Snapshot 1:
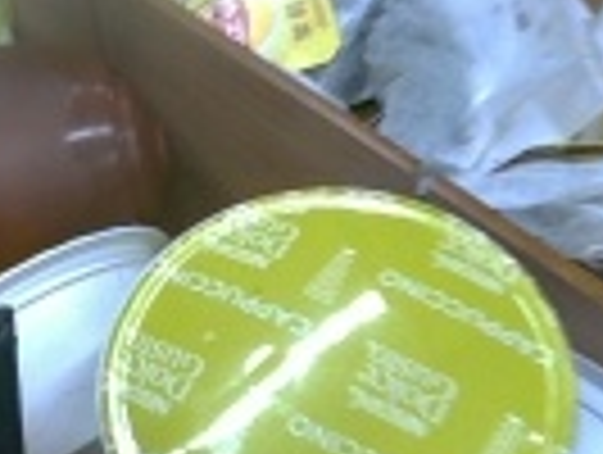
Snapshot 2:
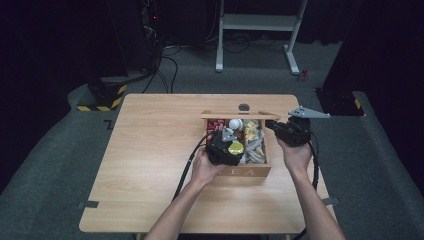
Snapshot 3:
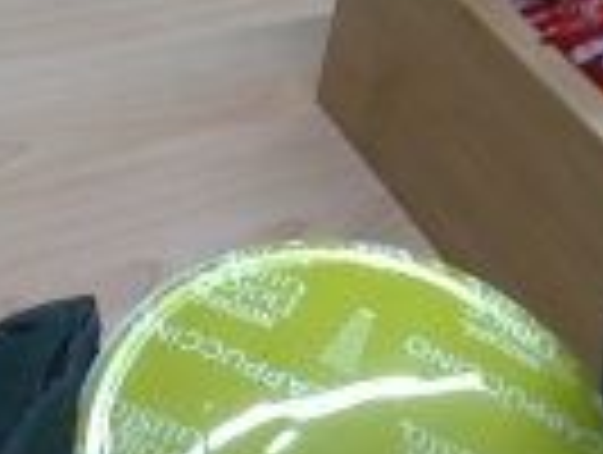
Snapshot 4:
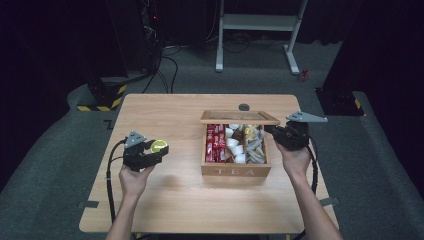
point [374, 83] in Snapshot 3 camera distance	32.2 cm
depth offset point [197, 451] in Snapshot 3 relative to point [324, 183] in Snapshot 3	-24.9 cm
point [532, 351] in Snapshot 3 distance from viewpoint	8.7 cm
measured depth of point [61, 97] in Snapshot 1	15.8 cm
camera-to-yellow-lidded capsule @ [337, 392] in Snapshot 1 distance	10.7 cm
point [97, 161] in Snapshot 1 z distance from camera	15.8 cm
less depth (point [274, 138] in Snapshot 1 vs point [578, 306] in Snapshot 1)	point [578, 306] in Snapshot 1
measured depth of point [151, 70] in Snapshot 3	35.2 cm
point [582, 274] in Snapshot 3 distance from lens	25.5 cm
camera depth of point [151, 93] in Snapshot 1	17.0 cm
